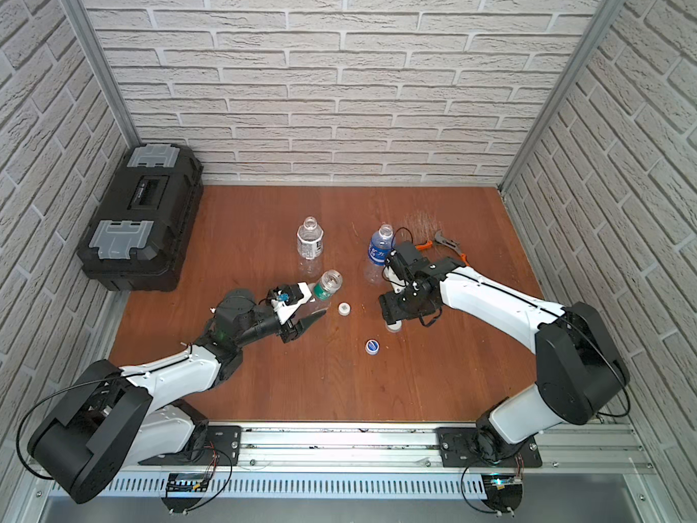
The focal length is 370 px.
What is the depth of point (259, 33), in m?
0.889
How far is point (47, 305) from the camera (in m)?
0.780
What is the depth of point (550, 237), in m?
1.042
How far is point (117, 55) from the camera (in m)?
0.936
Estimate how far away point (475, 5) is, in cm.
84.3
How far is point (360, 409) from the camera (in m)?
0.807
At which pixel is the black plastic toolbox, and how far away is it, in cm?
(137, 237), 86.9 cm
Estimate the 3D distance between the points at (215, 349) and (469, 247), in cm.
77.4
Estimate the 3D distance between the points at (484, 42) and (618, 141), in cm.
37.5
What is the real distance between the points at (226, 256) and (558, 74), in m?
1.010
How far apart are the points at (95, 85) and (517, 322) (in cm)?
106.9
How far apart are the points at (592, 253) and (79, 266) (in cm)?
122.6
